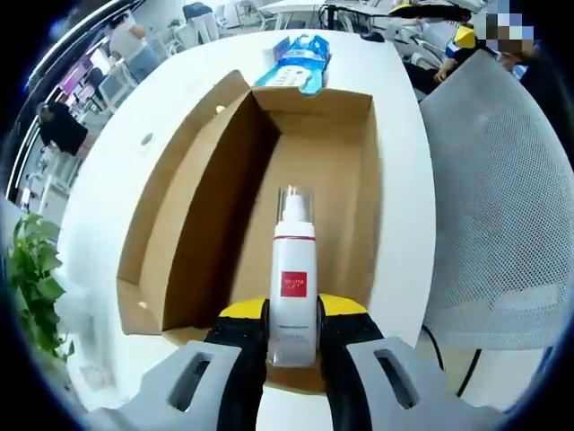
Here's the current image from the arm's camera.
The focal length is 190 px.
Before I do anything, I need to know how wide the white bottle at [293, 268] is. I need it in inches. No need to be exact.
~1 in
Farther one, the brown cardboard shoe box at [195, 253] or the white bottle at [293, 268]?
the brown cardboard shoe box
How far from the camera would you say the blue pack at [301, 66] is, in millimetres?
~308 mm
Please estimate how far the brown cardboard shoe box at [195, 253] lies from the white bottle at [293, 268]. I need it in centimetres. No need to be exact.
~11 cm
